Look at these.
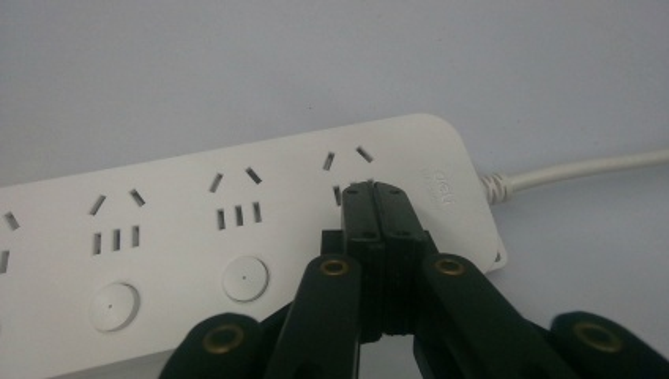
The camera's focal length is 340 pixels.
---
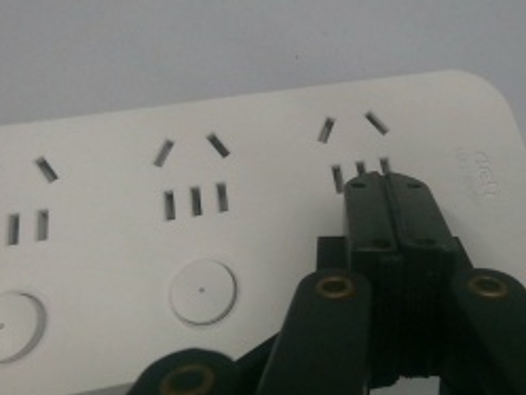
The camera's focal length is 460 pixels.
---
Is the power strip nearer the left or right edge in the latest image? left
